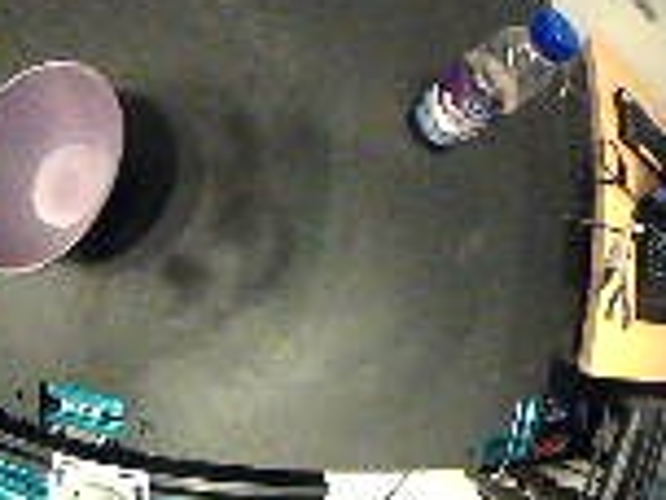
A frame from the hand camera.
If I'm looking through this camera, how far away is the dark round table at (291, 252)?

~319 millimeters

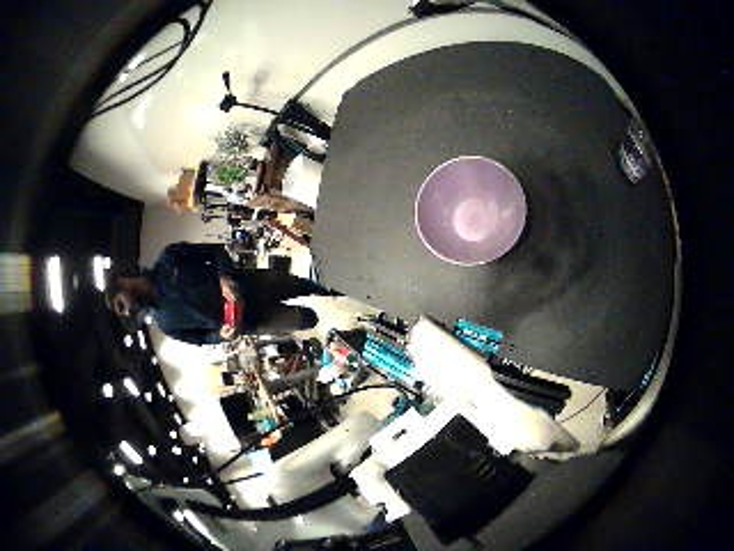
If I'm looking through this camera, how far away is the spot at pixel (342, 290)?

~534 millimeters

